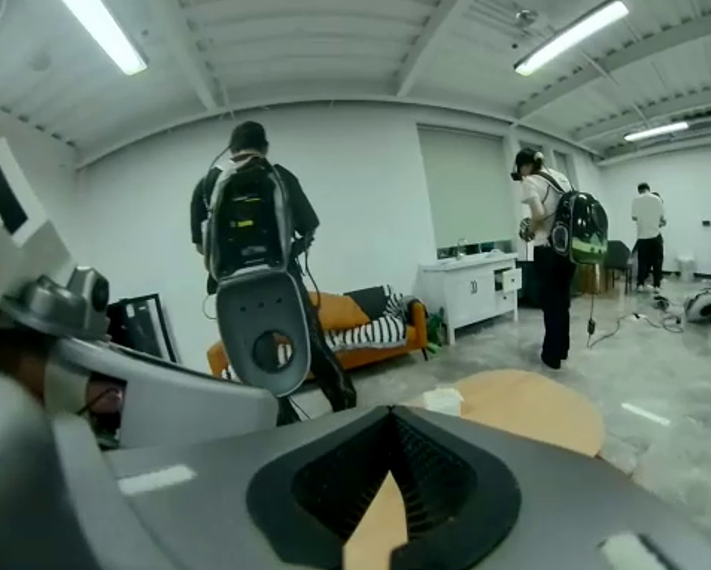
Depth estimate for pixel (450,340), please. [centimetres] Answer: 198.5
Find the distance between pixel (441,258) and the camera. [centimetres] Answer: 256.1
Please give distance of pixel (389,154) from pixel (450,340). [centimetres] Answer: 205.8
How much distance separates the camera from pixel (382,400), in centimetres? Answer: 140.9
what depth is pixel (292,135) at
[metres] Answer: 2.101
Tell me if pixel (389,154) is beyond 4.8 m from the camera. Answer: no
